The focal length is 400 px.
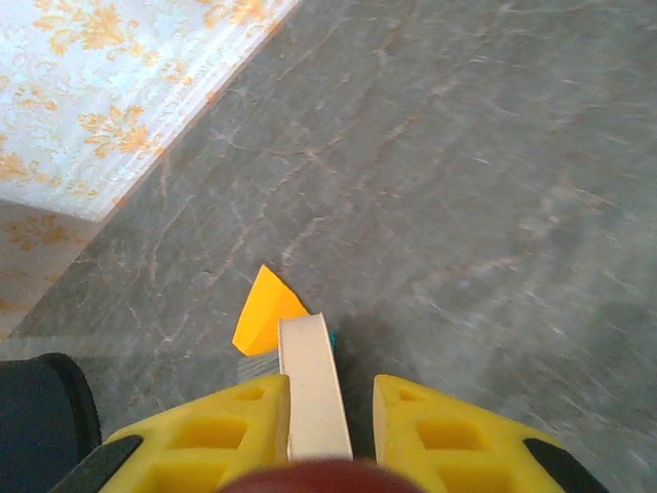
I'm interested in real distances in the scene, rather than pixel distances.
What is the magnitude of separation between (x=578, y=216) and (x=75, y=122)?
328 mm

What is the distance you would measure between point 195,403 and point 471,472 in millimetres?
50

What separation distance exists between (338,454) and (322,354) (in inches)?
1.49

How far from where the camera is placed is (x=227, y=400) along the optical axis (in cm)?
7.7

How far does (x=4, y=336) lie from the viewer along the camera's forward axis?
0.466 meters

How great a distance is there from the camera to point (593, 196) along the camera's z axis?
0.153 m

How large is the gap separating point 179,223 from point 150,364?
10.6 cm

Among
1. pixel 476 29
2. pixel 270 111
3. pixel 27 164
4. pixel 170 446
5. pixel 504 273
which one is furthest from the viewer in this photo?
pixel 27 164

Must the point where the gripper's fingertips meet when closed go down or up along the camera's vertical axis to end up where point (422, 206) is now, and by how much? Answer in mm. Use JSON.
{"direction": "up", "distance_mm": 53}

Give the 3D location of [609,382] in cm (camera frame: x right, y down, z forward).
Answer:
(9.7, 4.9, 14.0)

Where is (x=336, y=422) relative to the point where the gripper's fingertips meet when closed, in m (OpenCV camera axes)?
(0.001, 0.032, 0.056)

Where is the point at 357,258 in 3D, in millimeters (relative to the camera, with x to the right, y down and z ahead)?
(13, 8, 209)

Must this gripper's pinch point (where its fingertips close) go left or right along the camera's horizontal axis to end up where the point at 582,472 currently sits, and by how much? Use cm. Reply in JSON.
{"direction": "right", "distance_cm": 3.5}

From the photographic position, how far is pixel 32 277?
416mm

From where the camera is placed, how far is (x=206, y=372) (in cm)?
25.8

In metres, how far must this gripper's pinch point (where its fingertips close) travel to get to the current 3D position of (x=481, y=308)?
0.098

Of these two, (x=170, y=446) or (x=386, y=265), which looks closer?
(x=170, y=446)

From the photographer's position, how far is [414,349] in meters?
0.182

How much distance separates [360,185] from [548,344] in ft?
0.381

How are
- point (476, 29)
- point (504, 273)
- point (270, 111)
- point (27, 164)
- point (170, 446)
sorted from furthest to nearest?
point (27, 164) → point (270, 111) → point (476, 29) → point (504, 273) → point (170, 446)

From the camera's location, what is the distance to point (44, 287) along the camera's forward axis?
42.2cm

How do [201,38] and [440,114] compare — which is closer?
[440,114]

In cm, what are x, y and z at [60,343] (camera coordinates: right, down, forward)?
(-26.3, 9.7, 38.3)

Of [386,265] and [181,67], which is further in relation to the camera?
[181,67]

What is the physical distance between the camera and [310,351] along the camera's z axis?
168 millimetres

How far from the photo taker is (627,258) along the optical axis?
0.143m

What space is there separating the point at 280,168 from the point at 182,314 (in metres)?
0.126
